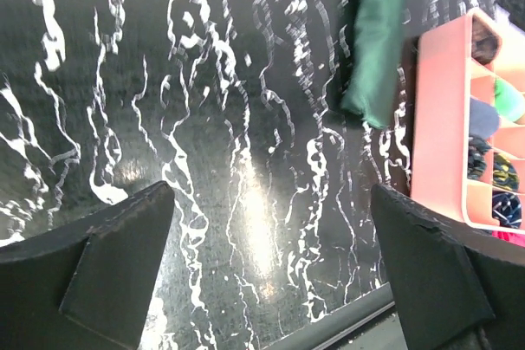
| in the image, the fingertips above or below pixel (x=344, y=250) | Above |
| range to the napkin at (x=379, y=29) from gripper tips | 34.2 centimetres |
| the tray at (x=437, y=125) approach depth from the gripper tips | 24.7 centimetres |
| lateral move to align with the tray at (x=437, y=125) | Right by 22.4 centimetres |
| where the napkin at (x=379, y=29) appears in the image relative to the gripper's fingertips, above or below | Above |
